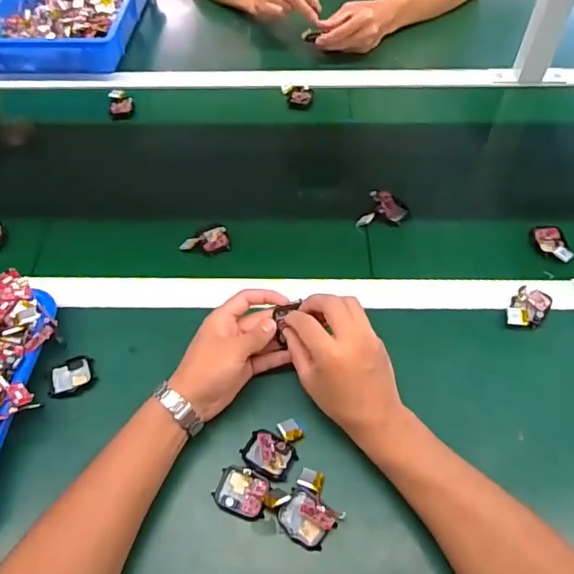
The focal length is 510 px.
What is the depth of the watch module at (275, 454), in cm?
48.2
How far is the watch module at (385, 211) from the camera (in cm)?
65.5
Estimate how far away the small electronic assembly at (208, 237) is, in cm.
63.9
